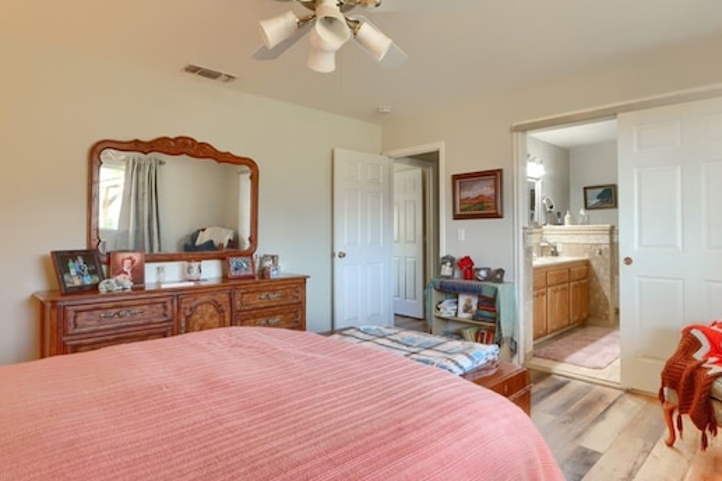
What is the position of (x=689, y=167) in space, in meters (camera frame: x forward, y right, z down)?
(2.62, 2.17, -0.48)

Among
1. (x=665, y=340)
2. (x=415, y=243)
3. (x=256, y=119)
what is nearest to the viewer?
(x=665, y=340)

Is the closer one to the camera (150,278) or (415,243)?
(150,278)

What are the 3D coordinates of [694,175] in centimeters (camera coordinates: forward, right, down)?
(260, 218, -42)

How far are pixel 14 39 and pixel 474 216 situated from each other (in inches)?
140

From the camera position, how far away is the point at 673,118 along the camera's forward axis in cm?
269

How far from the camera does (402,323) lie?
5.15 m

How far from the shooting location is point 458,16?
228cm

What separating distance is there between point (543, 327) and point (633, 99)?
2.24 meters

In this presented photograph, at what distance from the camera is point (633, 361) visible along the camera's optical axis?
2.89m

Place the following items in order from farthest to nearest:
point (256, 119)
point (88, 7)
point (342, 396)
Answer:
point (256, 119), point (88, 7), point (342, 396)

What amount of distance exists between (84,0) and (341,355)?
7.53ft

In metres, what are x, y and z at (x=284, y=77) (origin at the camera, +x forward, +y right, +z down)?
(3.26, -0.60, -1.28)

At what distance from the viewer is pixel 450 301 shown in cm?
384

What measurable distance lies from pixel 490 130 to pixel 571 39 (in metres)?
1.20

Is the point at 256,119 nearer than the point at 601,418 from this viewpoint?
No

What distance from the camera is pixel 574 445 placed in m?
2.18

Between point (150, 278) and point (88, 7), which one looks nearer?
point (88, 7)

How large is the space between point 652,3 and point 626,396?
248cm

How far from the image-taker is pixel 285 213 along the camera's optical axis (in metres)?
3.90

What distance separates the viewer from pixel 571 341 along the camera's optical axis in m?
4.20

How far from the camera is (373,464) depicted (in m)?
0.81

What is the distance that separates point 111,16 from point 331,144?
2.17m
